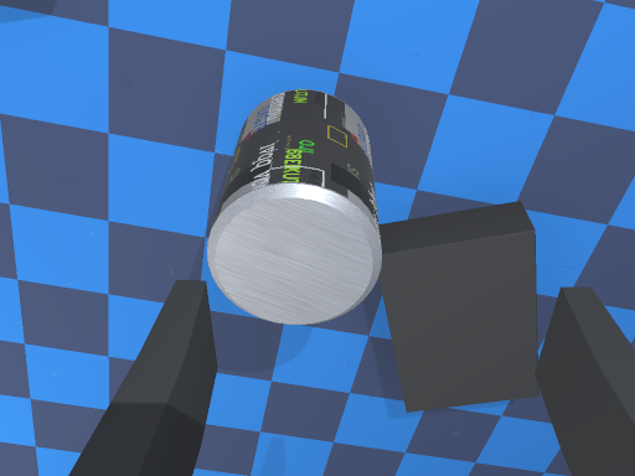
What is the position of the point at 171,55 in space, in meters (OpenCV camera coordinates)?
(-0.076, -0.095, 0.316)

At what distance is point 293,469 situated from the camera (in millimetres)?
512

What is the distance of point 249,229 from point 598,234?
0.779ft

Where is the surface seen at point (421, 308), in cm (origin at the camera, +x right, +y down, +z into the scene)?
(6.2, 4.2, 36.6)

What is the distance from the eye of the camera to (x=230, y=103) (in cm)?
33.1

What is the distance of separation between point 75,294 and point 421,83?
26.4 cm

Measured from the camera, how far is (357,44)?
31.1 cm

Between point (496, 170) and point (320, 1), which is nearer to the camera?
point (320, 1)

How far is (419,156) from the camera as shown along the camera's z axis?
0.346 metres

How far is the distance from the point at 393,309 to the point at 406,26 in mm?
162

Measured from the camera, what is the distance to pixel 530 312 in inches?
14.44

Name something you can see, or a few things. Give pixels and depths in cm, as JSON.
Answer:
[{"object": "box", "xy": [463, 305], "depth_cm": 36.5}, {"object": "can", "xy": [298, 212], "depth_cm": 23.9}]

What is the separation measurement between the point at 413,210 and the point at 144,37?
178mm

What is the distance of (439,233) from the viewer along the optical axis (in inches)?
13.78

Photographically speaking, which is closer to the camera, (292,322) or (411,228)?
(292,322)

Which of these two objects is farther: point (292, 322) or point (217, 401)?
point (217, 401)

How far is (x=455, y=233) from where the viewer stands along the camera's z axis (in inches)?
13.65

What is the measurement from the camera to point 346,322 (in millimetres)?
418
